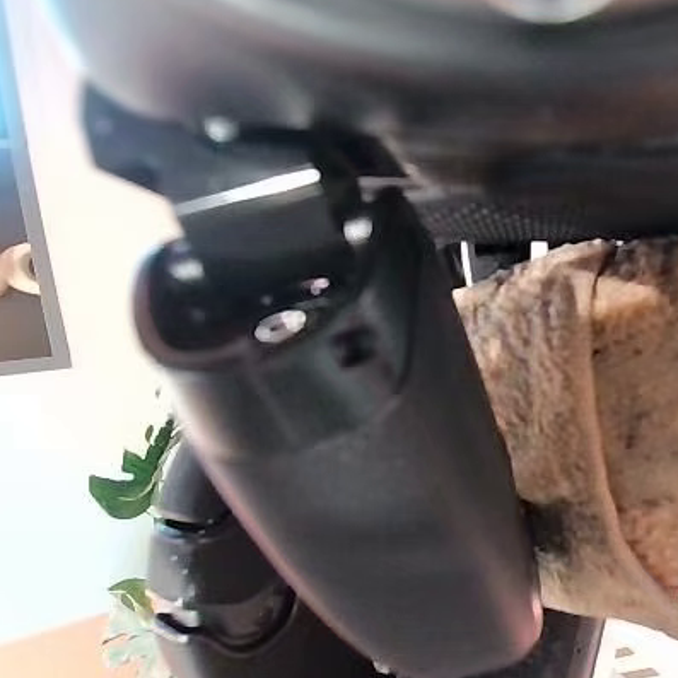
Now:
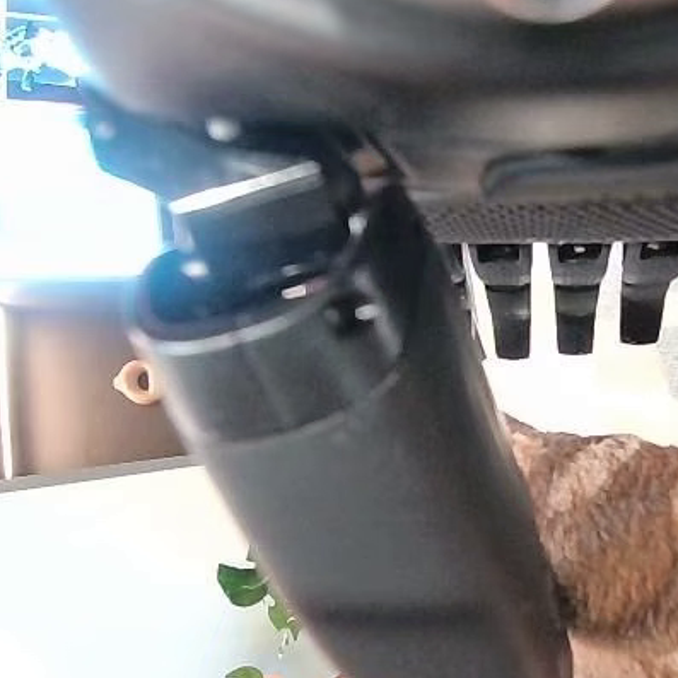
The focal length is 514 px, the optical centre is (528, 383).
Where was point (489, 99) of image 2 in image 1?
on the gripper
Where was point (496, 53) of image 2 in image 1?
on the gripper
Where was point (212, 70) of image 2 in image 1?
on the gripper
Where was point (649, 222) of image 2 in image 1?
on the gripper
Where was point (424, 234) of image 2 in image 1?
on the gripper
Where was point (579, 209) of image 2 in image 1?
on the gripper
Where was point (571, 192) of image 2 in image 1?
on the gripper
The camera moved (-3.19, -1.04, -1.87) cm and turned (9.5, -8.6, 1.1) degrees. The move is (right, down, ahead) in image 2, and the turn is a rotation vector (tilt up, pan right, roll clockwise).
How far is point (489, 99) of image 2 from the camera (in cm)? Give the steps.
Same point in image 1: it moves with the camera, so can't triangulate
Estimated depth: about 5.0 cm
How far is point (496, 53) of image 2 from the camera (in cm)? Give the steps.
Same point in image 1: it moves with the camera, so can't triangulate
Estimated depth: about 4.6 cm
